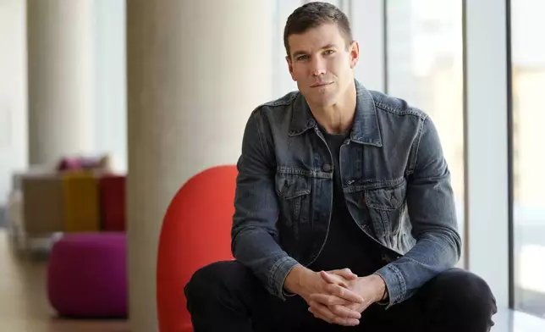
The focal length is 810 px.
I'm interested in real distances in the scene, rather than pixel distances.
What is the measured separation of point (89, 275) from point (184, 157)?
1.31 m

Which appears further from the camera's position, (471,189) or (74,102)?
(74,102)

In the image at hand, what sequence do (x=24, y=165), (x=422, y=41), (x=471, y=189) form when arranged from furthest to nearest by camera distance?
(x=24, y=165), (x=422, y=41), (x=471, y=189)

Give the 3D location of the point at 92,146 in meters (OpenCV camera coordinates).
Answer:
(-2.81, -0.31, 12.74)

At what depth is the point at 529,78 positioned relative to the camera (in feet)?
11.7

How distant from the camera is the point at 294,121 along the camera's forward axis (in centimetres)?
222

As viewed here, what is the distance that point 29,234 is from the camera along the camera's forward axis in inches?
290

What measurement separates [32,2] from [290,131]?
30.1ft

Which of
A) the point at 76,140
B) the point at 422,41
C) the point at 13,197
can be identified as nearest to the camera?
the point at 422,41

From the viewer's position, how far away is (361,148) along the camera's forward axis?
2.16 m

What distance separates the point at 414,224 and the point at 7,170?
524 inches

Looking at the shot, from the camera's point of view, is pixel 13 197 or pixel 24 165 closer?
pixel 13 197

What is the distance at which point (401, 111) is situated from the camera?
219 centimetres

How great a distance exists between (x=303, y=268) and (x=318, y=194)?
23 cm

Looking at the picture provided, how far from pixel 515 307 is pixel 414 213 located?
73.2 inches

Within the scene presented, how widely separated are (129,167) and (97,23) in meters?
8.97

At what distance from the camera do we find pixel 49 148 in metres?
10.9

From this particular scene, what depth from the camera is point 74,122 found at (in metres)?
10.8

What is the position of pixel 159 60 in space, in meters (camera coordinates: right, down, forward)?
(-0.50, -0.47, 3.64)

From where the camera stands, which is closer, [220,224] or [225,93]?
[220,224]

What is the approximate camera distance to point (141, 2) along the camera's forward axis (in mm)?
3684

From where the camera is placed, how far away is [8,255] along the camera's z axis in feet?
25.7

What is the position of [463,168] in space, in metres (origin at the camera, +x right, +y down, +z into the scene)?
(0.85, 0.01, 3.63)
